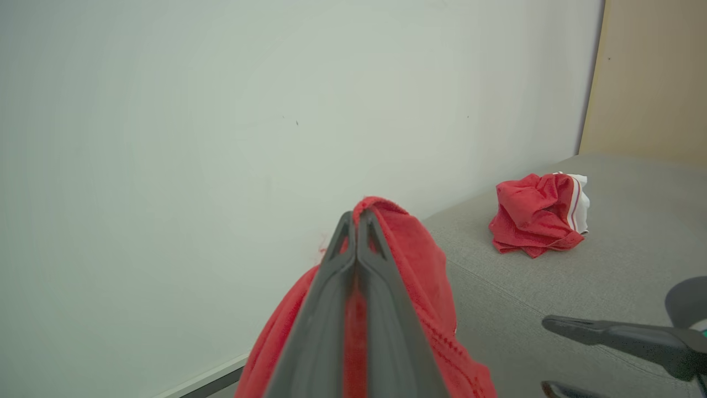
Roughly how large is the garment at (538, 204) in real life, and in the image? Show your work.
Physical size ≈ 14.5 cm
Edge pixels: (537, 176), (541, 254)
Apparent size = √((541 − 537)² + (254 − 176)²) = 78 px
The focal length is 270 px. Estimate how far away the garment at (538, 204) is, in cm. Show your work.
Distance from the camera = focal length × physical size / apparent size = 270 × 14.5 / 78 = 50.2 cm
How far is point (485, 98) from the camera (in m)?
0.847
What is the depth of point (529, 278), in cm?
44.2
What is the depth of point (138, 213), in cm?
46.2
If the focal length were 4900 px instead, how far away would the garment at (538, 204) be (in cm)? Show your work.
Distance from the camera = focal length × physical size / apparent size = 4900 × 14.5 / 78 = 910.9 cm
